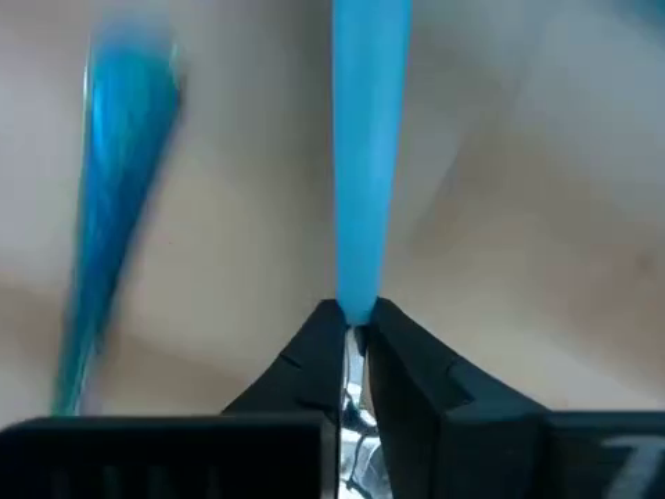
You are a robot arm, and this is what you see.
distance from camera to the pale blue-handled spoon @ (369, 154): 98 mm.
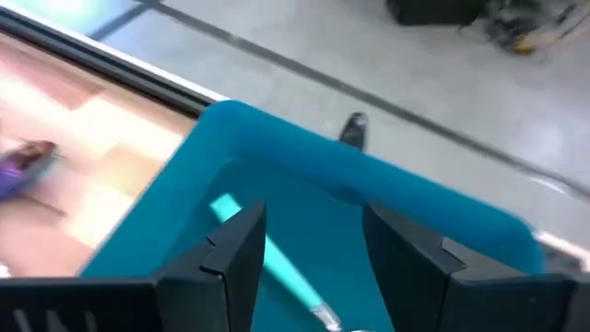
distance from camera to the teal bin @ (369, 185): 247 mm.
